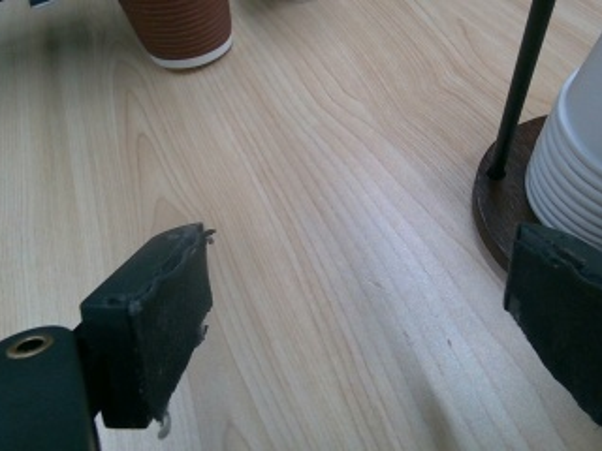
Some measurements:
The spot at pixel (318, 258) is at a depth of 196 millimetres.
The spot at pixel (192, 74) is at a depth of 290 millimetres.
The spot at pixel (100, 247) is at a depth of 224 millimetres.
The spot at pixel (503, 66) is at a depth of 242 millimetres.
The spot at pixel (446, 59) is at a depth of 254 millimetres.
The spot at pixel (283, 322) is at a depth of 182 millimetres.
